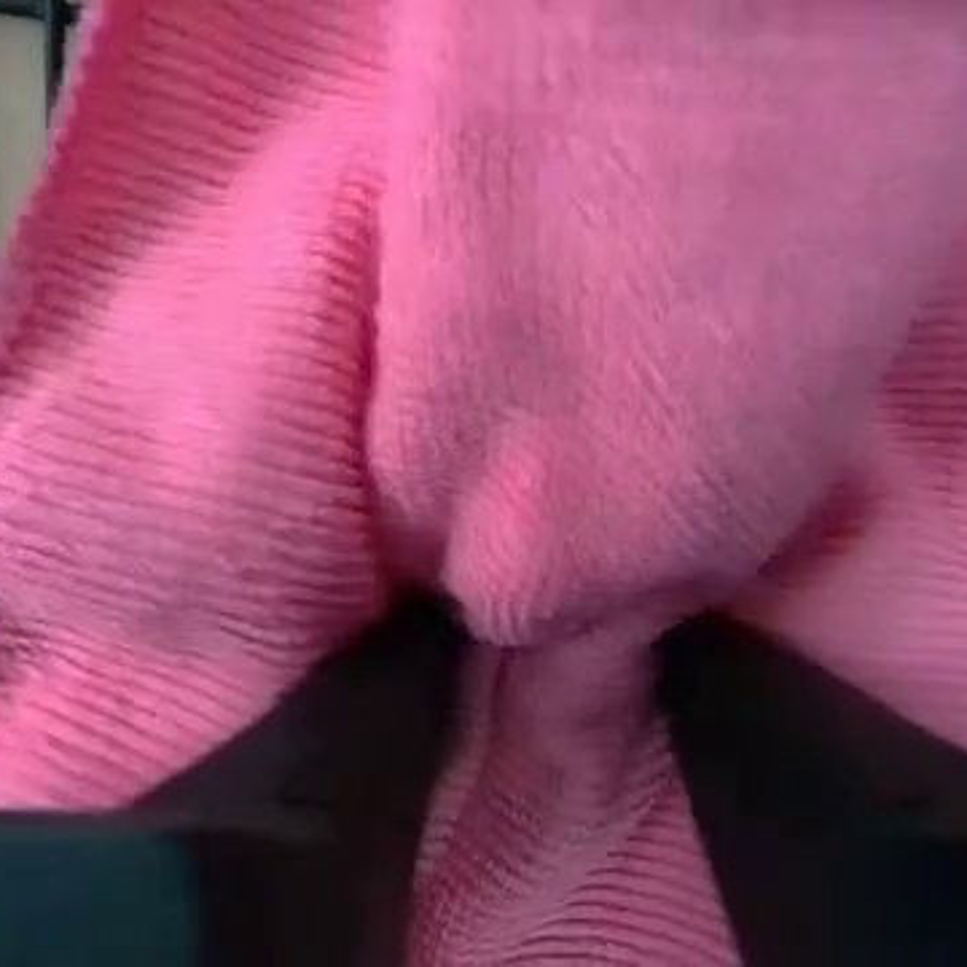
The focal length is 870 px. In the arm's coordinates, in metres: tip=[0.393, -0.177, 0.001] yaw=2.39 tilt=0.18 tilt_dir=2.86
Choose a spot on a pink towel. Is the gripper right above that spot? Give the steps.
Pink towel: at (533, 632)
Going straight down, the gripper lands at: (564, 642)
Offset right in the image ≈ -0.007 m
Offset up in the image ≈ 0.009 m
Image right, in the arm's axes = (cos(yaw), sin(yaw)) = (cos(2.39), sin(2.39)) = (-0.731, 0.683)
Image up, in the arm's axes = (-sin(yaw), cos(yaw)) = (-0.683, -0.731)
Move = offset right × image right + offset up × image up = -0.007 × (-0.731, 0.683) + 0.009 × (-0.683, -0.731) = (-0.001, -0.011) m
Goal = tip + move = (0.393, -0.177) + (-0.001, -0.011) = (0.392, -0.188) m
Distance to move = √((-0.001)² + (-0.011)²) = 0.011 m
Lined up (within 0.02 m)? 0.011 < 0.02, so yes
